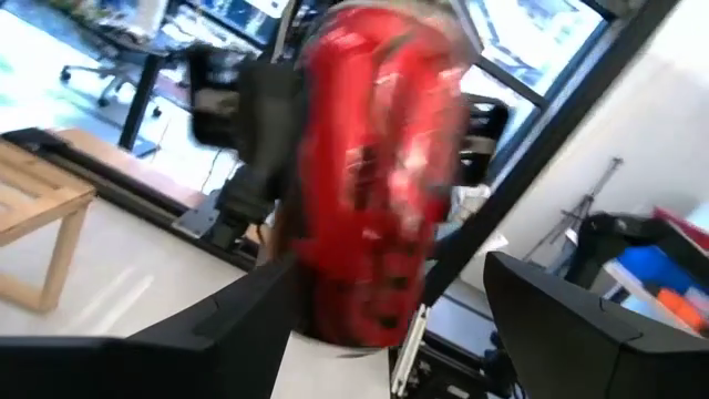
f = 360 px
Which one's nearer, the point at (89, 298) or the point at (345, 275)?

the point at (345, 275)

Please report the distance between the lens and the point at (396, 289). No need to be exact.

~128 mm

Is the point at (628, 302) or is the point at (372, 378) the farther one from the camera?

the point at (628, 302)

Please compute the straight-line distance between the point at (372, 378) and the point at (345, 275). No need to be exact.

~525 mm

What's the z-distance of the point at (486, 277) from the camera? No need to be exact.

~106 mm

How far away does the point at (314, 191) sit from the point where this was shot? No need to be exact.

~125 mm

Judging from the image, how far is the point at (396, 289) from the point at (314, 191)? No need to be exact.

~45 mm

